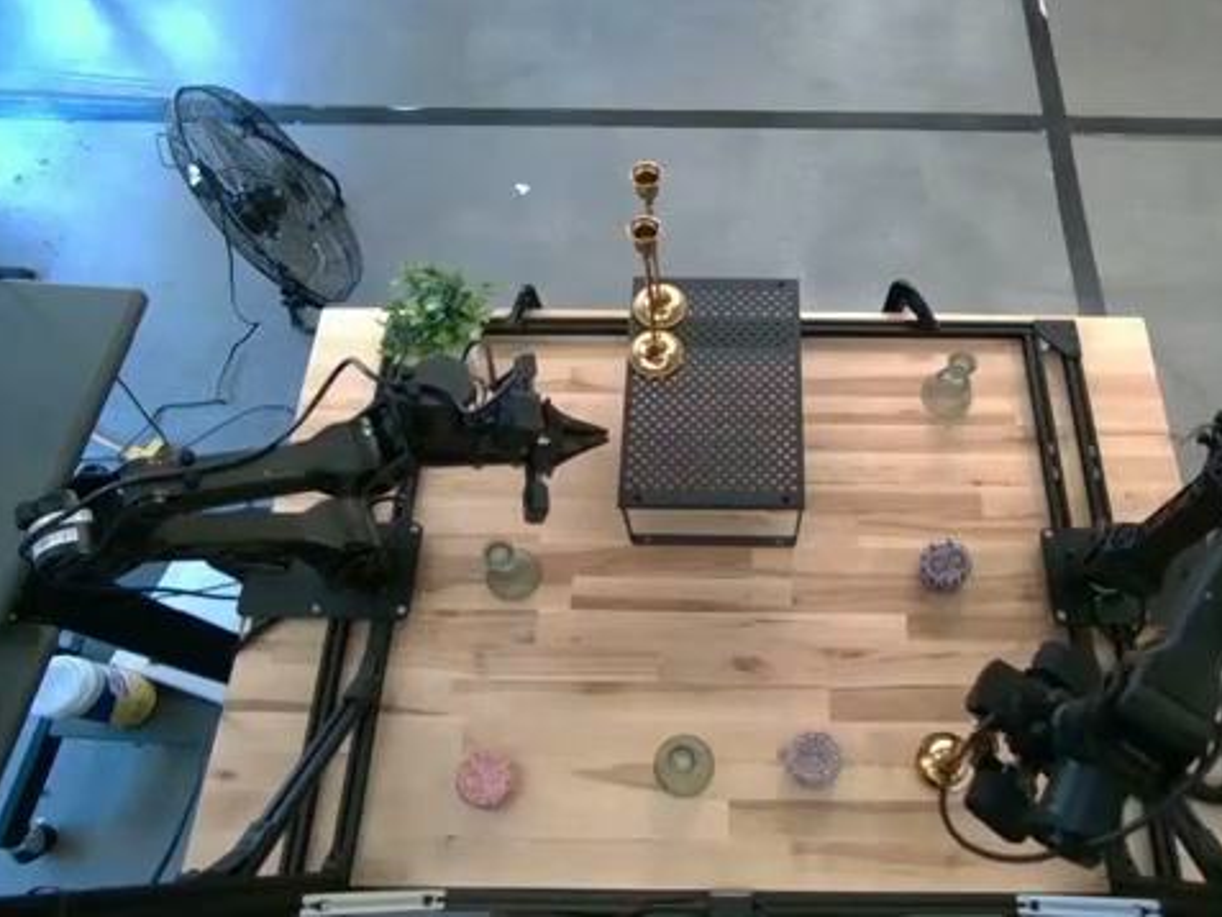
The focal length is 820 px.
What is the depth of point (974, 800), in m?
0.717
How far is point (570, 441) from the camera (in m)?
0.890
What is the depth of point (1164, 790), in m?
0.608
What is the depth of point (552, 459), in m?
0.864
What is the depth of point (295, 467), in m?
0.766
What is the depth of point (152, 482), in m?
0.699
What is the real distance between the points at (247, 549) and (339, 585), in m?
0.132
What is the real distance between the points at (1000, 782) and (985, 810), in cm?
2.8
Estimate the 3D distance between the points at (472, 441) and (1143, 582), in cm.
72.9
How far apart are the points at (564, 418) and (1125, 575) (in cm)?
63.5
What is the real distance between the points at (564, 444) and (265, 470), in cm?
28.7
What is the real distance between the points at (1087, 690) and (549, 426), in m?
0.606
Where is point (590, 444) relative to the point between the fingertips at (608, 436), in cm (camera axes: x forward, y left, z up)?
-1.9, 1.7, -0.9
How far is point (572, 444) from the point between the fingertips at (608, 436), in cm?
4.7
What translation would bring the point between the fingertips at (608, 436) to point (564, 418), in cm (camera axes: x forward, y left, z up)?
-2.4, 4.5, 1.9
